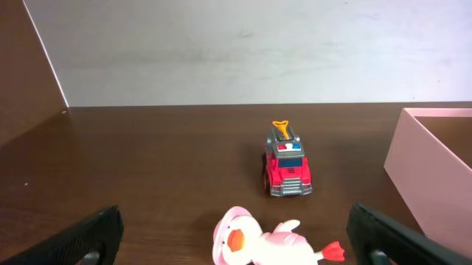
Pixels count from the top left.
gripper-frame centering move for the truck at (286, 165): Right by 7 centimetres, then down by 11 centimetres
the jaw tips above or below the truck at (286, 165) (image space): Below
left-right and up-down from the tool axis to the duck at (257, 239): Right by 2 centimetres, then down by 13 centimetres
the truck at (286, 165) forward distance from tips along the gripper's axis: 20 centimetres
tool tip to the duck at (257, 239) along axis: 10 centimetres
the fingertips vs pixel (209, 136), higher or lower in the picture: Lower
